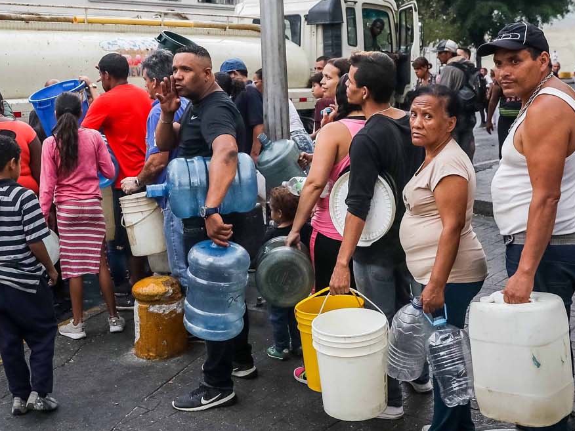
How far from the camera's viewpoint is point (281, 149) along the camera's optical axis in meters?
5.77

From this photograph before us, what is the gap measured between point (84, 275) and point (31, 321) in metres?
1.73

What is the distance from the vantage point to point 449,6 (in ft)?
123

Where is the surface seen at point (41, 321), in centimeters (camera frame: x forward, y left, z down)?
(435, 138, 59)

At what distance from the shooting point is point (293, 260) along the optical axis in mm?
4573

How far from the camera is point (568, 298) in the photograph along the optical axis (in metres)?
3.59

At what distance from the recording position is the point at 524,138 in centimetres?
329

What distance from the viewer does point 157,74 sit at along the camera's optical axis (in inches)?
196

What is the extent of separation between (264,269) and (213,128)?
0.89 m

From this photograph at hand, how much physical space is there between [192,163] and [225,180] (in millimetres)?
372

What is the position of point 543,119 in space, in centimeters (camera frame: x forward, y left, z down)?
(324, -104, -39)

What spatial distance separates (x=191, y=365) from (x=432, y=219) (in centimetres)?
209

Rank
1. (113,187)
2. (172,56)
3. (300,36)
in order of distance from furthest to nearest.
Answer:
(300,36) > (113,187) > (172,56)

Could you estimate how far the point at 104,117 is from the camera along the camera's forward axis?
19.9ft

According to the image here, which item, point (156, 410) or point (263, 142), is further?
point (263, 142)

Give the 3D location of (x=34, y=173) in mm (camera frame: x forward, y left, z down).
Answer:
(5963, 1953, -324)

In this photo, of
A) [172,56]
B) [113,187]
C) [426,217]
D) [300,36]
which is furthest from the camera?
[300,36]

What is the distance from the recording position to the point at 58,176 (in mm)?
5492

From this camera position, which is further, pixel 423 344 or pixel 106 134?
pixel 106 134

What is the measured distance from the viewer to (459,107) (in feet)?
12.6

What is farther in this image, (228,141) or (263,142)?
(263,142)

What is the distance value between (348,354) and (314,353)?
1.33 ft

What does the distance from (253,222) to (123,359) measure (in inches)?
52.9
